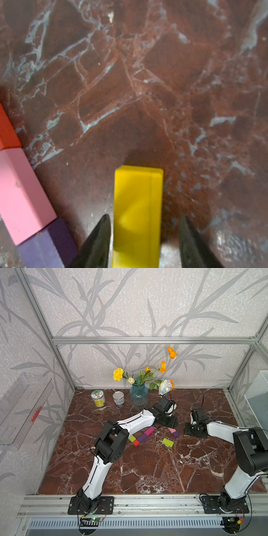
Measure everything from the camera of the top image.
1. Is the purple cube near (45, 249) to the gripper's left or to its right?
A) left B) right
A
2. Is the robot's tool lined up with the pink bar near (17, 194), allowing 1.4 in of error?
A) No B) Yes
A
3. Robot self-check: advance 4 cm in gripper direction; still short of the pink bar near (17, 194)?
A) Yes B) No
B
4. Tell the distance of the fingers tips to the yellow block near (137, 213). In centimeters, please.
1.0 cm
